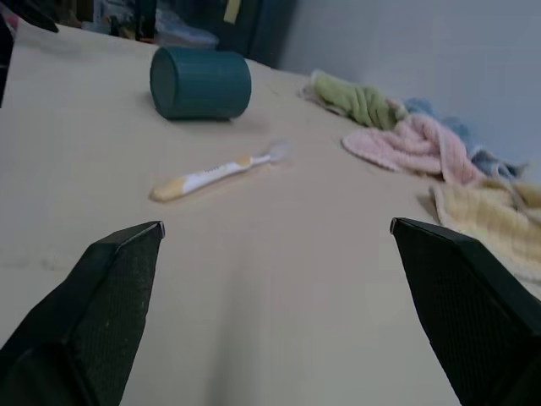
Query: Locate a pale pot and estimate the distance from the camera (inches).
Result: not in view
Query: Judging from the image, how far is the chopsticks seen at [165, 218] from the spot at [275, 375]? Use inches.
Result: not visible
Query: Please determine how far apart the spot at [470, 136] and the mug seen at [201, 82] are. Use inches.
Result: 24.3 inches
